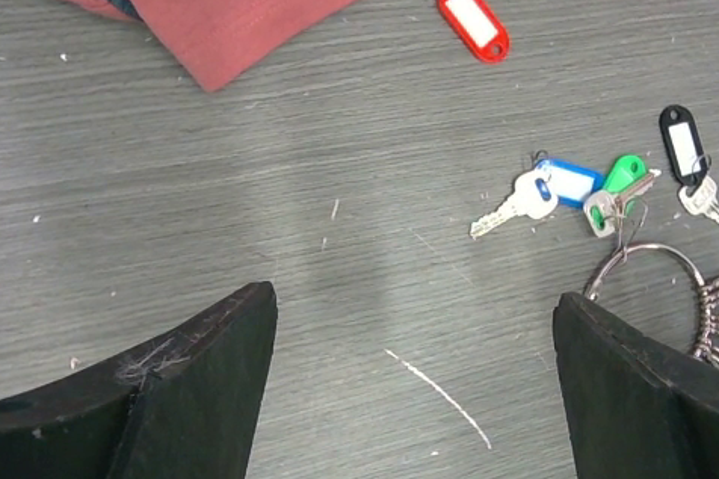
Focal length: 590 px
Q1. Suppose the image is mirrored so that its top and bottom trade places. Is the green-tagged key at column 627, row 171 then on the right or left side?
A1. Right.

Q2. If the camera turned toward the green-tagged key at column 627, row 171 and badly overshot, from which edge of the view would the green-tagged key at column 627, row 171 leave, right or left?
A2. Left.

